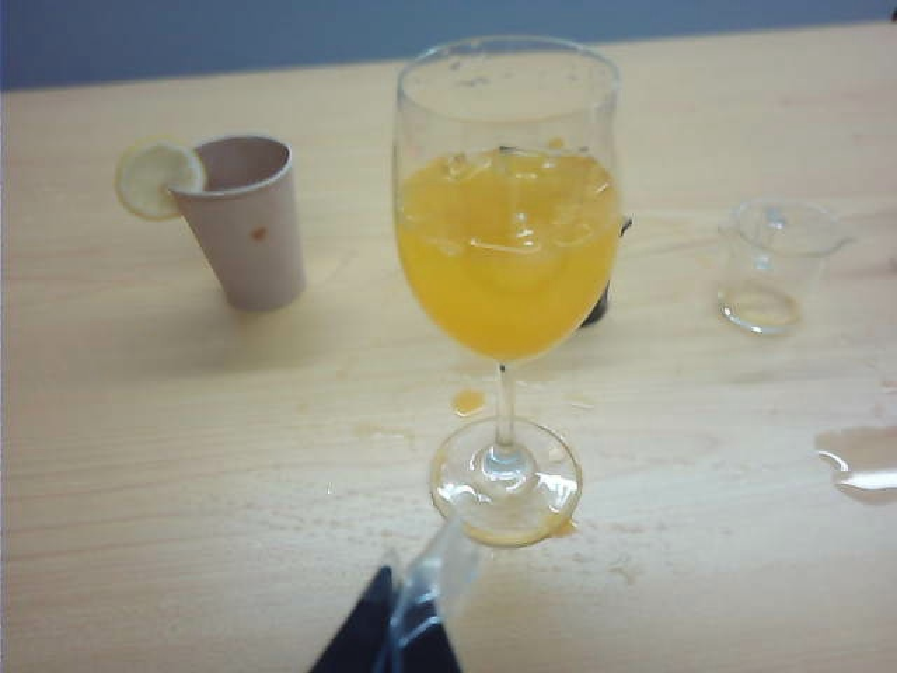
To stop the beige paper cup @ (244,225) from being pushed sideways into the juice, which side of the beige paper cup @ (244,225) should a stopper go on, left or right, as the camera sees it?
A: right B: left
A
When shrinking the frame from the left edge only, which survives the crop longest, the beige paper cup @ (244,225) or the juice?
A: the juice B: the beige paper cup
A
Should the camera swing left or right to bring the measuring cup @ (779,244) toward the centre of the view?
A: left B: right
B
